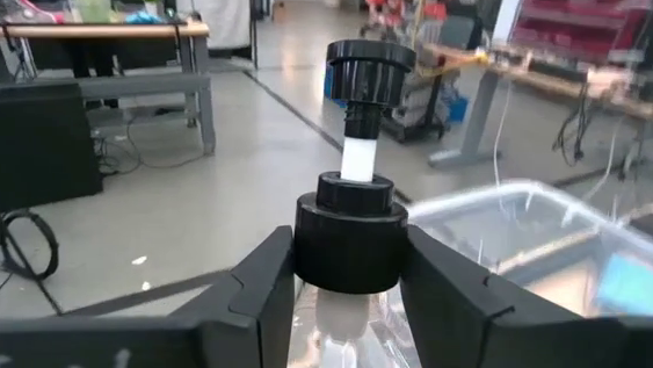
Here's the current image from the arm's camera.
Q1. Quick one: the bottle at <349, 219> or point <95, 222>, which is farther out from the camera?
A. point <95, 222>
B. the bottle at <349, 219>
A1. A. point <95, 222>

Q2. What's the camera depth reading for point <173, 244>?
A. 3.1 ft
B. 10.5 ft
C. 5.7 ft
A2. C. 5.7 ft

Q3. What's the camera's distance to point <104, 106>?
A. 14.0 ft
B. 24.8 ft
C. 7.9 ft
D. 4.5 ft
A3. C. 7.9 ft

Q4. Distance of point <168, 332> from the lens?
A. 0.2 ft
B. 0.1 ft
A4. B. 0.1 ft

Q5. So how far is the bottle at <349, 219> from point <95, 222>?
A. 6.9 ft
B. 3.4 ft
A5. A. 6.9 ft

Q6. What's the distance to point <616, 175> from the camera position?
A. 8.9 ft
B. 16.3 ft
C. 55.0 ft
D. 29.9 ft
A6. A. 8.9 ft

